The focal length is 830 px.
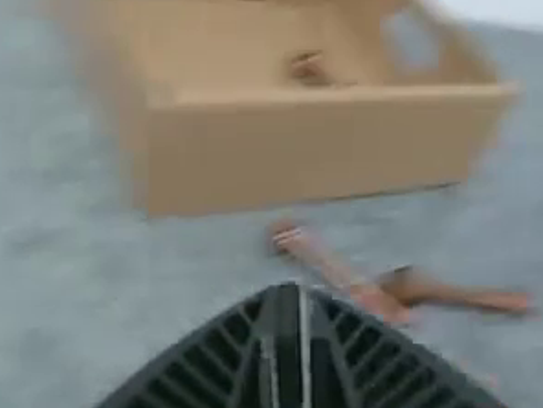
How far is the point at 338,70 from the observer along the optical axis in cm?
50.8

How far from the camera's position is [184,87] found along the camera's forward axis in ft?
1.47

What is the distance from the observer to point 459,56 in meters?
0.45

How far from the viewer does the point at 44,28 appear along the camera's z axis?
0.46 metres

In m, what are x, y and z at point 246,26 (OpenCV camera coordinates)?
(-0.015, -0.110, 0.513)

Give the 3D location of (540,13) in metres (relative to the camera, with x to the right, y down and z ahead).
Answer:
(0.214, -0.152, 0.639)

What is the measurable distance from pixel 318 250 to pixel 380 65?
0.17 meters

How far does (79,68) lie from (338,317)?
1.072 feet

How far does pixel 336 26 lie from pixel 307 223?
0.635 feet

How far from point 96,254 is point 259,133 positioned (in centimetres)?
8.4

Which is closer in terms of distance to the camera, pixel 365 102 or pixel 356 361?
pixel 356 361

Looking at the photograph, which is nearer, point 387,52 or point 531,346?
point 531,346

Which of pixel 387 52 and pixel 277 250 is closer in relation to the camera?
pixel 277 250

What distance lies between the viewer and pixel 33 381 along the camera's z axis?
30.3cm

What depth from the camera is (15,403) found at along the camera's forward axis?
29.6 centimetres

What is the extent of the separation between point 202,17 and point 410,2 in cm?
12.6

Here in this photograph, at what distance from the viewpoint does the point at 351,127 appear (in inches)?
14.89

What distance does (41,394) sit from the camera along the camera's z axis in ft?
0.99

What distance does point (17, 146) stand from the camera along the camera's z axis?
386 mm

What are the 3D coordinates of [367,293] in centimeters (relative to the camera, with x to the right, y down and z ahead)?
(4.3, 4.0, 36.9)

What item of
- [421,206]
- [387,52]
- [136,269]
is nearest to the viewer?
[136,269]

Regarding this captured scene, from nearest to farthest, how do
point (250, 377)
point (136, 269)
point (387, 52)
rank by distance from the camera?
1. point (250, 377)
2. point (136, 269)
3. point (387, 52)

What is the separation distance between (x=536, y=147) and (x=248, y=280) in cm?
23.9
